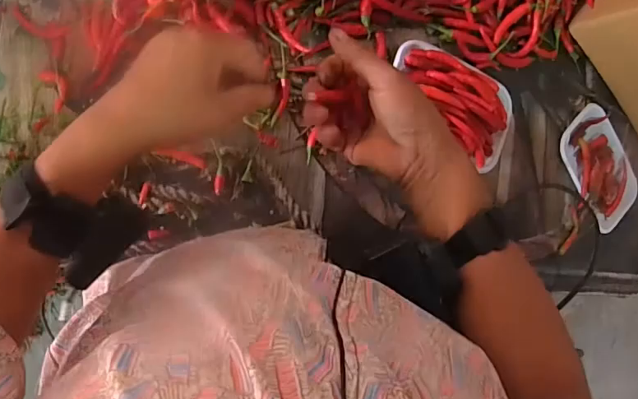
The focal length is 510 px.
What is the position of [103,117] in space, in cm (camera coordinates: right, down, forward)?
(-12.2, -5.0, 27.3)

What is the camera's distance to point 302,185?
46.3 cm

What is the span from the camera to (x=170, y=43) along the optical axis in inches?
11.44

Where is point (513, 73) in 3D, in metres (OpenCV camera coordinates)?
(0.216, -0.139, 0.514)

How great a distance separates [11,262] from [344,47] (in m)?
0.258

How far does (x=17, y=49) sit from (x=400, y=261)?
0.376m

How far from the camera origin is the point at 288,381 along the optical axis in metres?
0.178

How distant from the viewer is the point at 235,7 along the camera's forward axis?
16.75 inches

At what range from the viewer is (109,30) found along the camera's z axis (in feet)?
1.322

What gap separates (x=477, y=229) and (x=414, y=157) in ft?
0.207

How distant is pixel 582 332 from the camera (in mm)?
1506

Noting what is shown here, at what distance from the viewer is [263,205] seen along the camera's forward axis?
1.489 ft

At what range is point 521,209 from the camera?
0.528 m

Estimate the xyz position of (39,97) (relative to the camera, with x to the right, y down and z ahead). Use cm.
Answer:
(-24.5, -9.9, 40.0)

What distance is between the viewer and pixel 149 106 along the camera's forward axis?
28.1 centimetres
